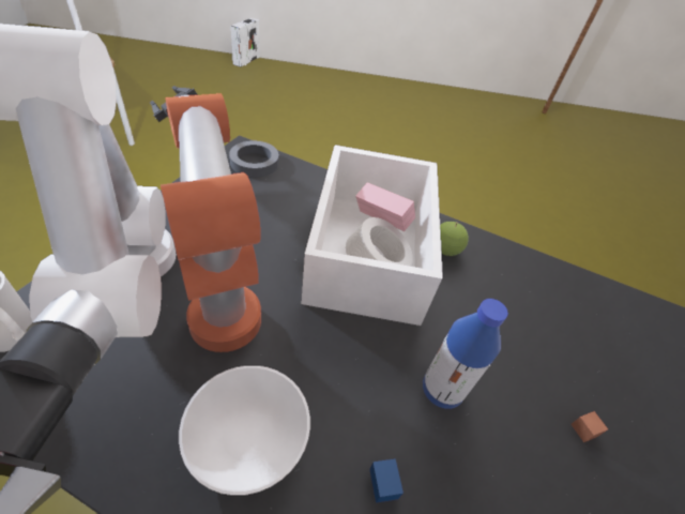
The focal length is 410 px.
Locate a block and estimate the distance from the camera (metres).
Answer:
(589, 426), 0.559 metres

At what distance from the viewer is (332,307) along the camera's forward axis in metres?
0.672

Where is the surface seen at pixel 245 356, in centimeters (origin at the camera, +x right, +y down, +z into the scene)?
(-14.2, 14.5, 60.0)

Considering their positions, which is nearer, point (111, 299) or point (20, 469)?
point (20, 469)

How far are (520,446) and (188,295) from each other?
48.1cm

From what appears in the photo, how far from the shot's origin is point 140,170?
220.7 centimetres

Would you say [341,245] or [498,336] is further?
[341,245]

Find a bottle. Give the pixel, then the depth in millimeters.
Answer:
(465,354), 486 millimeters

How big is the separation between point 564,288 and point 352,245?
41.9cm

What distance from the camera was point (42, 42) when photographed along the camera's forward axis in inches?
15.01

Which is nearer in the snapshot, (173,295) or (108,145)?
(108,145)

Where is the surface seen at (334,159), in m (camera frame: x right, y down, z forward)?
(-0.015, -0.183, 0.765)

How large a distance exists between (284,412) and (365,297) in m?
0.208

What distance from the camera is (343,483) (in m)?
0.499

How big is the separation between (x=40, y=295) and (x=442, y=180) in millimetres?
2325

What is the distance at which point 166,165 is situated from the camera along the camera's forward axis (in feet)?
7.431

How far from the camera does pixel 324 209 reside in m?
0.662

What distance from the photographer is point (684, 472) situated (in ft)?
1.829

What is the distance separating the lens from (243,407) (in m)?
0.543
